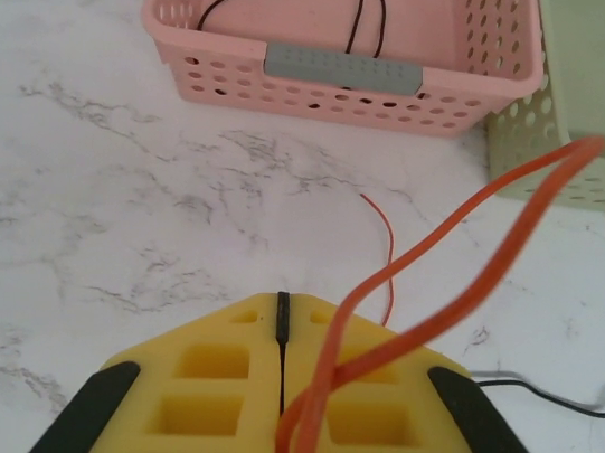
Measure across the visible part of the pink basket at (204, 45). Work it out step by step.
Real span ≈ 21.0 cm
Edges: (144, 25), (539, 25)
Apparent span = 539 - 144 = 395 px
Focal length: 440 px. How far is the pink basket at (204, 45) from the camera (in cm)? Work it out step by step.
Distance = focal length × real span / apparent span = 440 × 21.0 / 395 = 23.4 cm
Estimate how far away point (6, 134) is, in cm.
27.9
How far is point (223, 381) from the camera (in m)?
0.06
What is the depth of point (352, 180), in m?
0.29
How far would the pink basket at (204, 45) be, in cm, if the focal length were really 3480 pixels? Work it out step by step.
Distance = focal length × real span / apparent span = 3480 × 21.0 / 395 = 185.0 cm
